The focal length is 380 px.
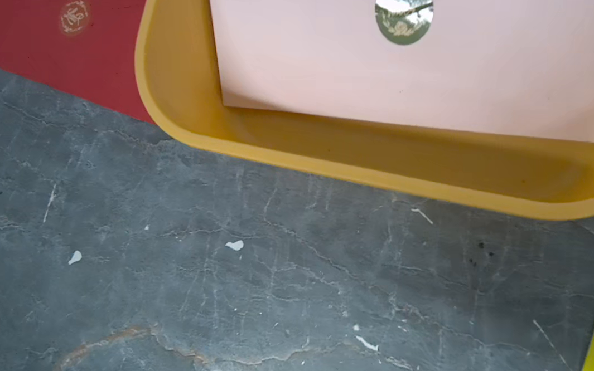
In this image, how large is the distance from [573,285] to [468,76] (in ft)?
0.378

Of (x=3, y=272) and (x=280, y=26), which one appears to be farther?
(x=3, y=272)

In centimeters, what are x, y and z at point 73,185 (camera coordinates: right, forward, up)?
(-14.9, 30.1, -0.1)

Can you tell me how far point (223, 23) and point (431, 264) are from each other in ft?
0.576

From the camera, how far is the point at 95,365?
26.6 cm

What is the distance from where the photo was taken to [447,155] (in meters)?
0.203

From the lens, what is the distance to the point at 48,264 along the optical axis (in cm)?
29.5

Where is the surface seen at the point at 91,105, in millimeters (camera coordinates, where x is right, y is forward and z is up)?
(-141, 310, 52)

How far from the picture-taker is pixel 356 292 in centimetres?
20.9

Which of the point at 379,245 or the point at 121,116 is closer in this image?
the point at 379,245

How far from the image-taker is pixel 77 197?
29.8 centimetres

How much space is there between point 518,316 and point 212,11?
233 millimetres

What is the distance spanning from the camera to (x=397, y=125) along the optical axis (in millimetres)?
214

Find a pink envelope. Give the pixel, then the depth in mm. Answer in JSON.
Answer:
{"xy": [430, 65], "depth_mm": 189}

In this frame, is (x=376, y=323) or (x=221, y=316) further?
(x=221, y=316)

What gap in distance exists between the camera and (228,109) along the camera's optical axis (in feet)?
0.851

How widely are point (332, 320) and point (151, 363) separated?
0.118 meters

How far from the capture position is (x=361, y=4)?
7.67 inches

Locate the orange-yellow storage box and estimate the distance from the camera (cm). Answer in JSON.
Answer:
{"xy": [375, 157], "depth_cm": 22.0}
